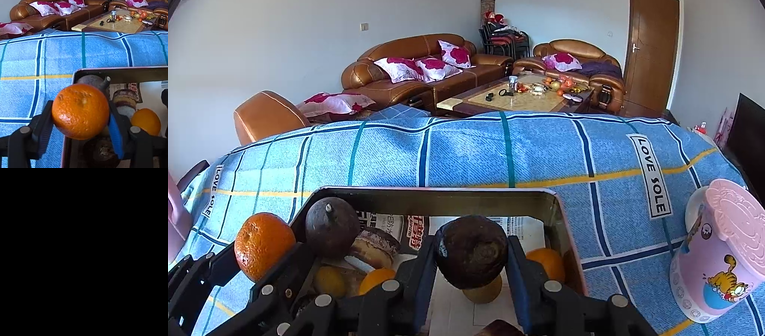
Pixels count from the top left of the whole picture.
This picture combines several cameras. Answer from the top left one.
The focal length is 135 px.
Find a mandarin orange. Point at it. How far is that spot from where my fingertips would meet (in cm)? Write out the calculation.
Where the fingertips would meet: pixel (80, 105), depth ≈ 13.1 cm
Mandarin orange: pixel (80, 111), depth ≈ 8.9 cm
Forward = object depth - fingertip depth = 8.9 - 13.1 = -4.2 cm
Right of the fingertips ≈ 0.1 cm
Down from the fingertips ≈ -0.6 cm
Total distance = √(forward² + right² + down²) = √((-4.2)² + 0.1² + (-0.6)²) = 4.2 cm
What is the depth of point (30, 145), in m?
0.07
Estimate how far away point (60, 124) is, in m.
0.09
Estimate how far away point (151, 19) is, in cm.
164.4
